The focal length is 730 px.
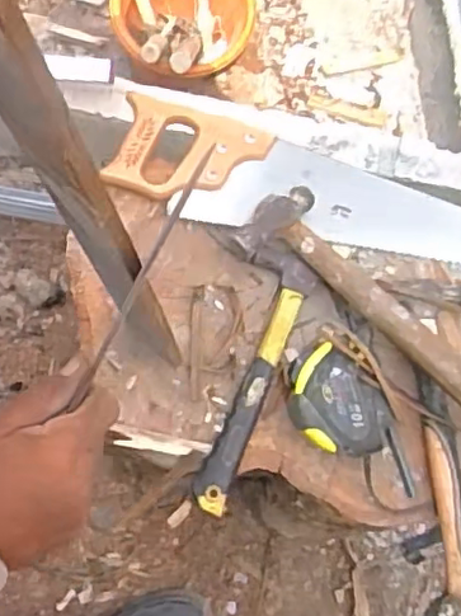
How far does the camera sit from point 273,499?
2.629 feet

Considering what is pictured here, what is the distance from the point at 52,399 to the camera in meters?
0.46

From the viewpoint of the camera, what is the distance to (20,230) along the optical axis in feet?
4.33

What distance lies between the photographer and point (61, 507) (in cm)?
44.3

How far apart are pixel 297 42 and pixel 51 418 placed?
1.19 metres

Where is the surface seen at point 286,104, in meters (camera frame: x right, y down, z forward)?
(0.108, -0.395, 1.405)

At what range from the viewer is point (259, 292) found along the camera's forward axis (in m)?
0.74

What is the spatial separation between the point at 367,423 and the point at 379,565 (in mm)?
633

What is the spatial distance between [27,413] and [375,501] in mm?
377

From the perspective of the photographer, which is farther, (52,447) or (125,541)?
(125,541)

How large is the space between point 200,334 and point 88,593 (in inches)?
25.08

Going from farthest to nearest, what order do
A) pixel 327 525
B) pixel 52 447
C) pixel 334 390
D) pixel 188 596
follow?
pixel 188 596, pixel 327 525, pixel 334 390, pixel 52 447

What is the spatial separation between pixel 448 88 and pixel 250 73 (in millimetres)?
369

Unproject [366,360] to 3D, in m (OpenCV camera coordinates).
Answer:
(0.121, 0.046, 0.678)

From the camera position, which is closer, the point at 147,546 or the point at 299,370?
the point at 299,370

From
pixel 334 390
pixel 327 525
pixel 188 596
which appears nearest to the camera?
pixel 334 390

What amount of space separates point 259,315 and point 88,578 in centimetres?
65.5

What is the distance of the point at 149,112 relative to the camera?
74.8cm

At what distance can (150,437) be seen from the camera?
690 millimetres

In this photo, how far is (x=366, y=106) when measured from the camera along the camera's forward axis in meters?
1.41

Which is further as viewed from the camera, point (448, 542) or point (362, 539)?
point (362, 539)

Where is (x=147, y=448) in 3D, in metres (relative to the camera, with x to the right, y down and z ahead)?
(-0.078, 0.131, 0.687)

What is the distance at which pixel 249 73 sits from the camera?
1.42 metres
